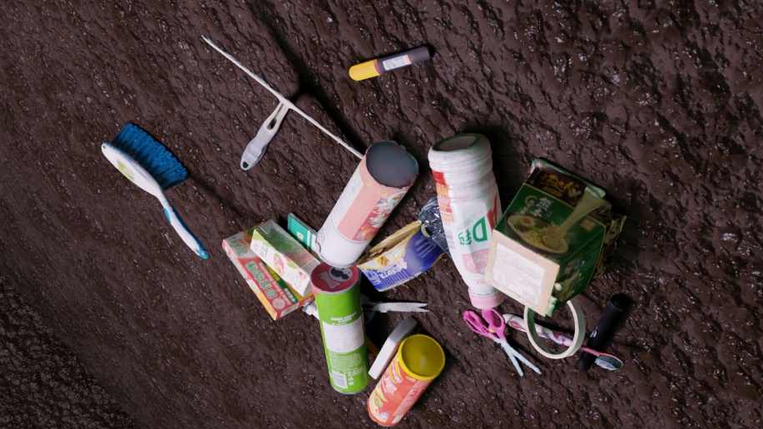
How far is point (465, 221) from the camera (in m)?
0.82
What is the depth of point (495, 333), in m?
1.00
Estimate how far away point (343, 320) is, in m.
1.13
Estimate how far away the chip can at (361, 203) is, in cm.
98.9
